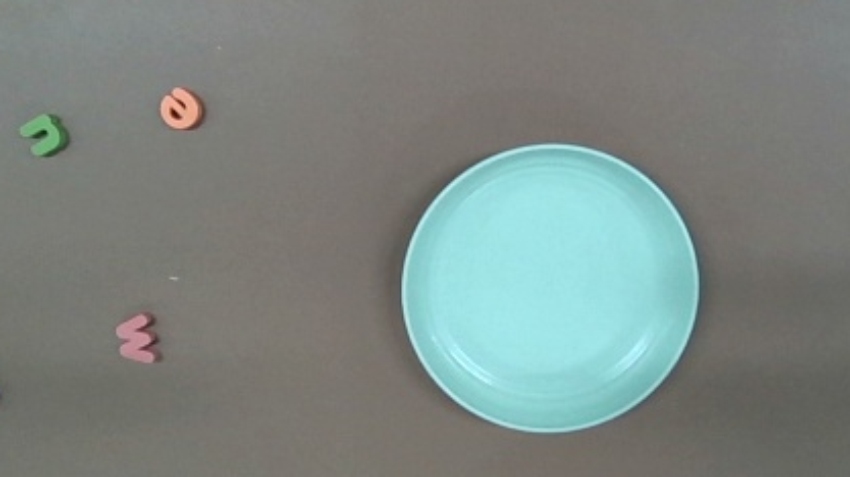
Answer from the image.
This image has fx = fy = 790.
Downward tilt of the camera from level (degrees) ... 79
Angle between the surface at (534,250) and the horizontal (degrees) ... 1
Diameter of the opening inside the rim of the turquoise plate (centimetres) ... 18.7
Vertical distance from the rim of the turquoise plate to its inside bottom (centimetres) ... 2.0
